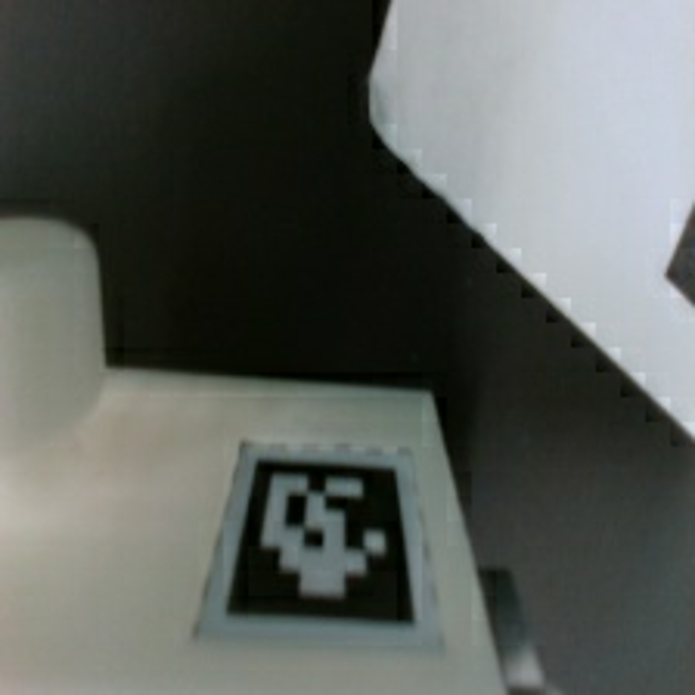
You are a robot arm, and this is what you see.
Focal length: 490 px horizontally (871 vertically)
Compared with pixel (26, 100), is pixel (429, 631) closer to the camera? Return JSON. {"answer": true}
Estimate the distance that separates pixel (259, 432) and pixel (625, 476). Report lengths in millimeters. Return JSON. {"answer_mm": 68}
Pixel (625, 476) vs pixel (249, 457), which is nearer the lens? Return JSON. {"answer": "pixel (249, 457)"}
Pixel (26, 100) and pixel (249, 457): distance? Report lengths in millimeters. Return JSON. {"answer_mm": 48}
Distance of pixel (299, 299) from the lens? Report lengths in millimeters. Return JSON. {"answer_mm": 84}
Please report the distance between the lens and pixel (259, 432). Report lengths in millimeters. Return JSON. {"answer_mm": 75}
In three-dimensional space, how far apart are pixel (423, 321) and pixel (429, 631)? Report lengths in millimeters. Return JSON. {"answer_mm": 38}
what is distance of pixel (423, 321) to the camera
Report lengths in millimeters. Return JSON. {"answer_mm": 85}
